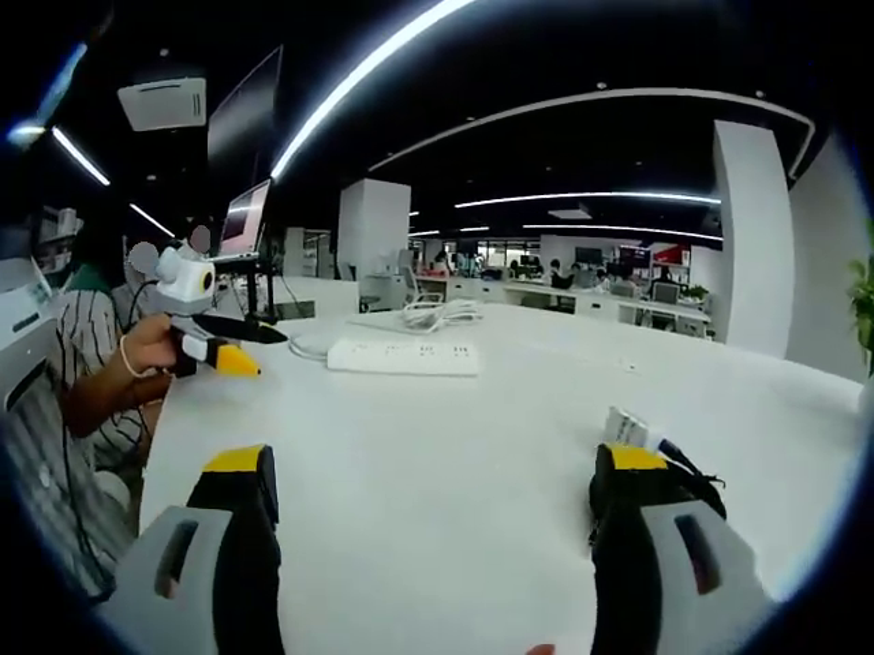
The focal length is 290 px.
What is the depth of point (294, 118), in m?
2.529
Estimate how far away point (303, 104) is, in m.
2.295
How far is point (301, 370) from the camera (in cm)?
35.9
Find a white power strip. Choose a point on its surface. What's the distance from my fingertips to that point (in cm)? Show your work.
Where the fingertips would meet: pixel (459, 444), depth ≈ 12.8 cm
White power strip: pixel (396, 358), depth ≈ 37.0 cm
Ahead = object depth − fingertip depth = 37.0 − 12.8 = 24.2 cm
Right of the fingertips ≈ -6.1 cm
Down from the fingertips ≈ -1.4 cm
Total distance = √(ahead² + right² + down²) = √(24.2² + (-6.1)² + (-1.4)²) = 25.0 cm
